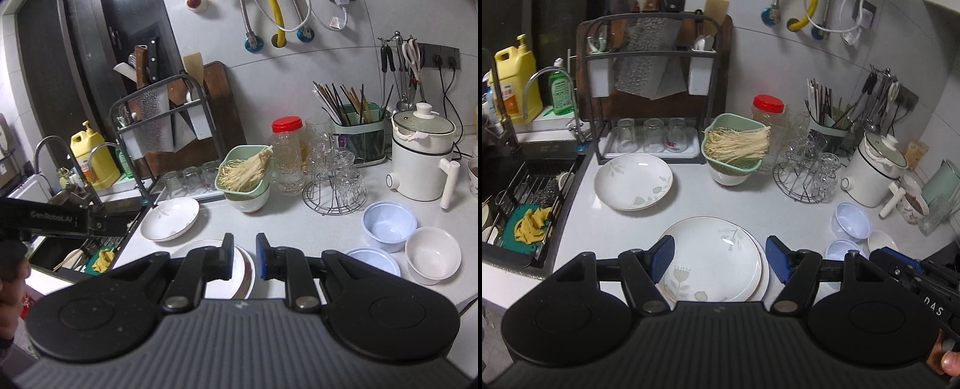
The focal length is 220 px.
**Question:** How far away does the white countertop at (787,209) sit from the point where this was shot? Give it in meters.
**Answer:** Around 0.534 metres.

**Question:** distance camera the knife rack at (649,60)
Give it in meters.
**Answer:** Looks like 0.390 metres.

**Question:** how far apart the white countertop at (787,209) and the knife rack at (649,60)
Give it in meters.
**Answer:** Around 0.461 metres.

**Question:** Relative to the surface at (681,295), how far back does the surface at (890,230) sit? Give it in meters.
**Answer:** Looks like 0.202 metres.

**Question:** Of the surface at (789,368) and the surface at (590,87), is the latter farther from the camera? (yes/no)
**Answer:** Yes

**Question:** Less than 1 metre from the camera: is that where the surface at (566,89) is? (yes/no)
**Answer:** Yes

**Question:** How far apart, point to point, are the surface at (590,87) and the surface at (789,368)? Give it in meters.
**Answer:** Around 0.530 metres.

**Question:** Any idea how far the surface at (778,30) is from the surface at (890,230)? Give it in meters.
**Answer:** Straight line: 0.676 metres.

